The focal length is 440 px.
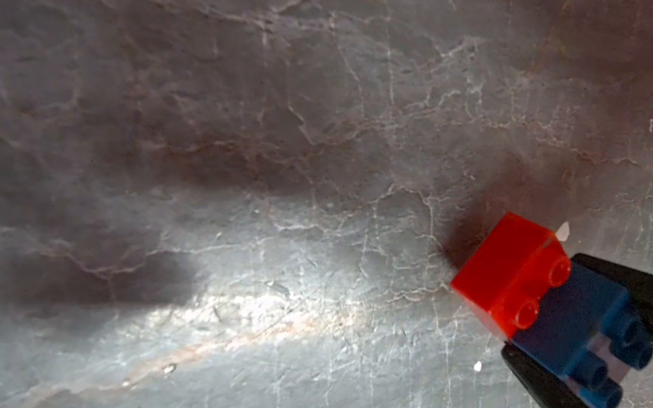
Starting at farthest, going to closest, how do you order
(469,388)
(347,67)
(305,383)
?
(469,388)
(305,383)
(347,67)

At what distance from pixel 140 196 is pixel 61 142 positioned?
0.77 inches

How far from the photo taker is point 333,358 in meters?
0.15

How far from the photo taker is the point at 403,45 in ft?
0.42

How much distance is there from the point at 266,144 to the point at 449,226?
71mm

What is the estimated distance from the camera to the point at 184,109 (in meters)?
0.11

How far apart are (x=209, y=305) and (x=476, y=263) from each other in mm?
84

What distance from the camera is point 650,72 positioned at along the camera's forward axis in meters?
0.17

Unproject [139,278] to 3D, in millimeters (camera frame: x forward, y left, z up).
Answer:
(119, 48, -18)

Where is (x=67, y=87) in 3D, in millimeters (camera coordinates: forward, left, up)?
(102, 56, 24)

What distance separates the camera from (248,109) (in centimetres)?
11.7

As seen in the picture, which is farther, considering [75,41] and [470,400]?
[470,400]

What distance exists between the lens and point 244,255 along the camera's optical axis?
0.13m

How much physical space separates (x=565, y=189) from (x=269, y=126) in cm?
12.3

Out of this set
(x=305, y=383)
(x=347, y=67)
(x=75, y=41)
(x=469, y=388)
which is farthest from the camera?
(x=469, y=388)

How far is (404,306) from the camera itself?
15.7 cm

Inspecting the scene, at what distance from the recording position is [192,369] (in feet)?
0.43

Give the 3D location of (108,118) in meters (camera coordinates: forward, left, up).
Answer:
(0.106, 0.049, 0.018)

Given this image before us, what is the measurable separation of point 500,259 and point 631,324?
0.04 m

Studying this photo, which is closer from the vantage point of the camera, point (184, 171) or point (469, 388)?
point (184, 171)

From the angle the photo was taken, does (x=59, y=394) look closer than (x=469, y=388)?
Yes

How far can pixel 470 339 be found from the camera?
0.574ft

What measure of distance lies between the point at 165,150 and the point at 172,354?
5.4cm
